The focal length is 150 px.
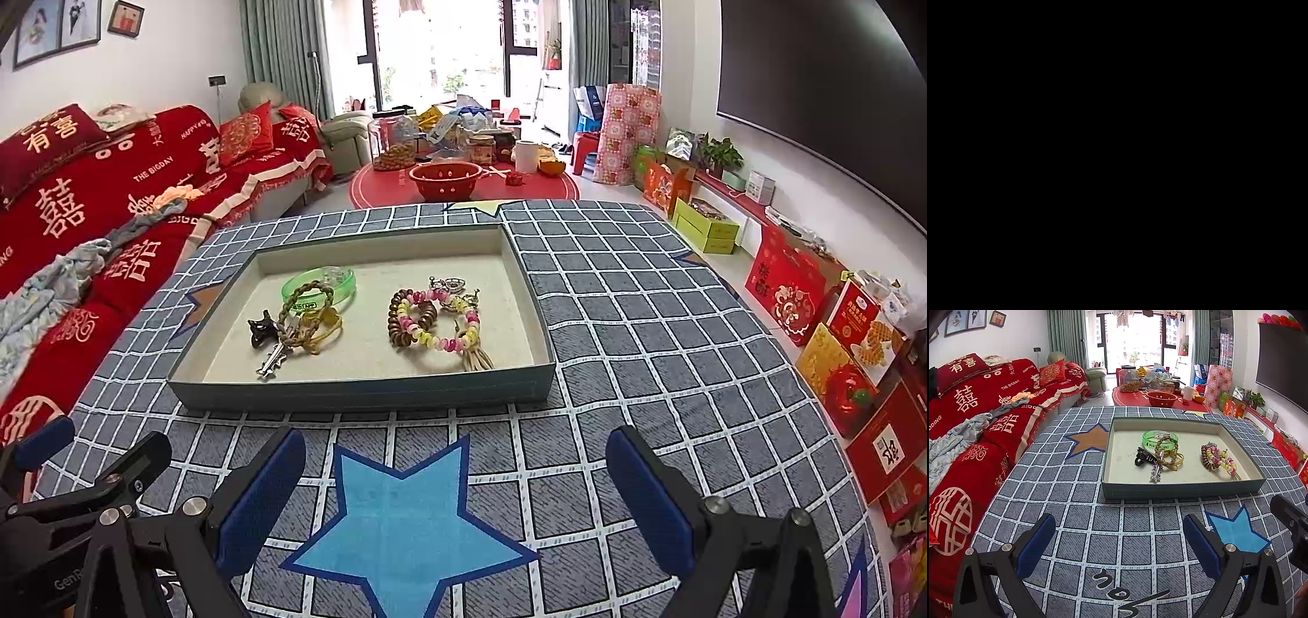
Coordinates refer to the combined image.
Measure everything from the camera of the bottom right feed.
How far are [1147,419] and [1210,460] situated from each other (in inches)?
6.75

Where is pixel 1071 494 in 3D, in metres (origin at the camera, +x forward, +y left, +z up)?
(0.227, 0.071, -0.047)

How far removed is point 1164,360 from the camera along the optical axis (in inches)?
149.28

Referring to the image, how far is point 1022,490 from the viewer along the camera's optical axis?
237mm

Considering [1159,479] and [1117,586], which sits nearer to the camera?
[1117,586]

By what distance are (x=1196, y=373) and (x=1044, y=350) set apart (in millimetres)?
3126

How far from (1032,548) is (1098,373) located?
2602mm

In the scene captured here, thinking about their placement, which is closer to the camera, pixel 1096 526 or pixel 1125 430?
pixel 1096 526

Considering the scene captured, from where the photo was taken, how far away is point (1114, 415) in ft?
1.512

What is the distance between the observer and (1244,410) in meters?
1.607

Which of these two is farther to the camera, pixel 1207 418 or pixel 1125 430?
pixel 1207 418

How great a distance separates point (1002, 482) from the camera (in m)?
0.656

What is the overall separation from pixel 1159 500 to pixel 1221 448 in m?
0.232

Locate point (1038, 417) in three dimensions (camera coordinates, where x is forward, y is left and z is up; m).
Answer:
(1.014, 0.595, 0.358)

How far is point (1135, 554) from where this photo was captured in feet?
0.507

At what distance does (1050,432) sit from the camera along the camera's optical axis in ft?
1.280

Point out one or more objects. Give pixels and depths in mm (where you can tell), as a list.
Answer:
- yellow band [1178, 458]
- silver clip [1156, 472]: 245 mm
- green bangle [1151, 438]
- braided cord bracelet [1163, 452]

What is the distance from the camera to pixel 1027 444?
89.7 centimetres
